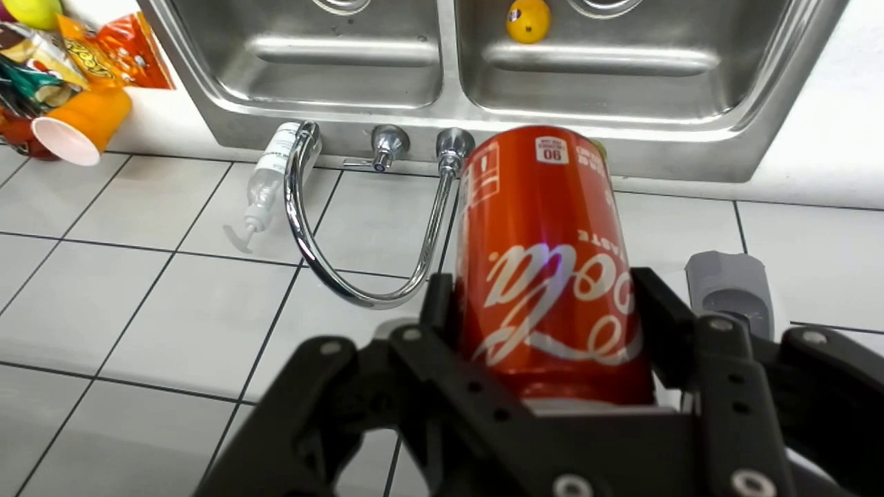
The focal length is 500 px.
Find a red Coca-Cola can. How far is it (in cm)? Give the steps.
Location: (545, 241)
Endpoints: (457, 291), (626, 257)
Size in the image = sqrt((626 - 457)**2 + (291 - 257)**2) = 172 px
Real size ~ 5.1 cm
Depth = focal length * real size / size in the image = 500 * 5.1 / 172 = 14.8 cm
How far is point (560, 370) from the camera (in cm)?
12.2
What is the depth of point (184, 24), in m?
0.691
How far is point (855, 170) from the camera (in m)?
0.669
